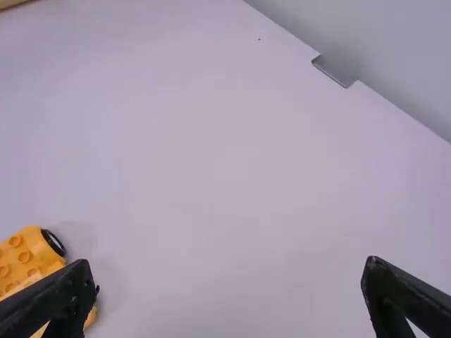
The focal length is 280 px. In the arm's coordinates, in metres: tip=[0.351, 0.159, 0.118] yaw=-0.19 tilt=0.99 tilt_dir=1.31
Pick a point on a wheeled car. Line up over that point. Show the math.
Wheeled car: at (27, 257)
Going straight down, the gripper lands at: (208, 308)
Error right in the image ≈ -0.135 m
Error up in the image ≈ 0.030 m
Image right, in the arm's axes = (cos(yaw), sin(yaw)) = (cos(-0.19), sin(-0.19)) = (0.982, -0.189)
Image up, in the arm's axes = (-sin(yaw), cos(yaw)) = (0.189, 0.982)
Move = error right * image right + error up * image up = -0.135 * (0.982, -0.189) + 0.030 * (0.189, 0.982) = (-0.127, 0.055) m
New position = tip + move = (0.351, 0.159) + (-0.127, 0.055) = (0.224, 0.214) m
Length of the move = sqrt((-0.127)^2 + 0.055^2) = 0.138 m
Lined up already (within 0.02 m)? 0.138 >= 0.02, so no
